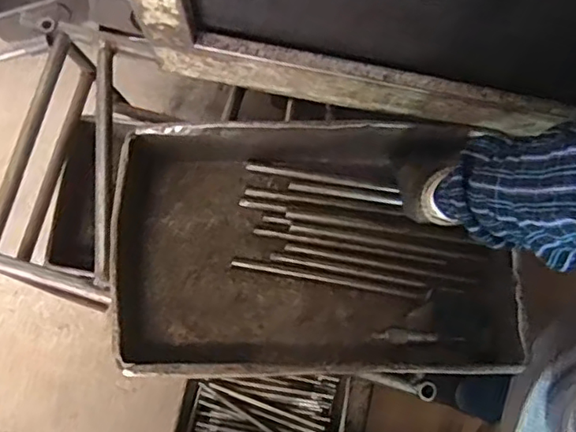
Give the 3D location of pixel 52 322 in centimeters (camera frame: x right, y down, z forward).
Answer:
(-54.9, 24.9, 141.9)

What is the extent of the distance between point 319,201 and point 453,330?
23.5 centimetres

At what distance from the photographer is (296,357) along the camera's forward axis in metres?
0.77

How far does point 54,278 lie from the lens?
801 millimetres

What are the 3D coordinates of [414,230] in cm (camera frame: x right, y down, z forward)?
(16.4, 1.9, 78.4)

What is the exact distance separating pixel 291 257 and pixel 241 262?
66 millimetres

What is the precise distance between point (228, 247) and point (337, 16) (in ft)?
1.11

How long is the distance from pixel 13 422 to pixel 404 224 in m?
1.07

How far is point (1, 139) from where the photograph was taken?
5.074 ft

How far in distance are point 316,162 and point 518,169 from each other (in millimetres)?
400

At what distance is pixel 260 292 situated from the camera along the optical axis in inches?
30.89

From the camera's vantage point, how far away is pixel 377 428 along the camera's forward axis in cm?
128.8

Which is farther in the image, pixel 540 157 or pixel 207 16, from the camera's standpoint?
pixel 207 16

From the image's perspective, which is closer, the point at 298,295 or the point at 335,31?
the point at 335,31

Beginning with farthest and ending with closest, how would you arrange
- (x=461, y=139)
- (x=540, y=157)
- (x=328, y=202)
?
(x=328, y=202), (x=461, y=139), (x=540, y=157)

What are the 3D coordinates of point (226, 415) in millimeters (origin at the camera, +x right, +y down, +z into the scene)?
(-126, 412, 1256)

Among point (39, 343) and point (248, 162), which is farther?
point (39, 343)

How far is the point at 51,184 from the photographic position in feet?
3.25

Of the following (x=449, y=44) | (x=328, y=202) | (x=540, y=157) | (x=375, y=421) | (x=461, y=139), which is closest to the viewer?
(x=540, y=157)

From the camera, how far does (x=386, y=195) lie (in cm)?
79.9

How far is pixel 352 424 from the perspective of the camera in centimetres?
128.0

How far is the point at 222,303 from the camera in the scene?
78.1cm

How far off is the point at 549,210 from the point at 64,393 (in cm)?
126.9
